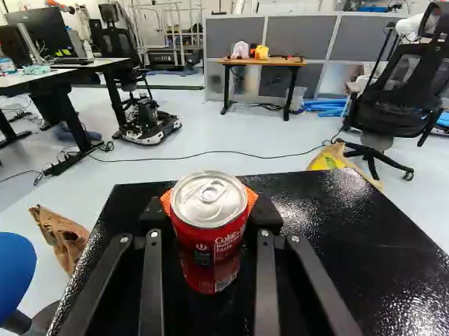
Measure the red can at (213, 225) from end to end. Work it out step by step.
Real size ~ 6.8 cm
Endpoints: (199, 173), (223, 258)
Size in the image = sqrt((223 - 199)**2 + (258 - 173)**2) = 88 px
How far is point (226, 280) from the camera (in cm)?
16.9
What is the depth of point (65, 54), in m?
1.658
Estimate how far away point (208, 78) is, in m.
3.008
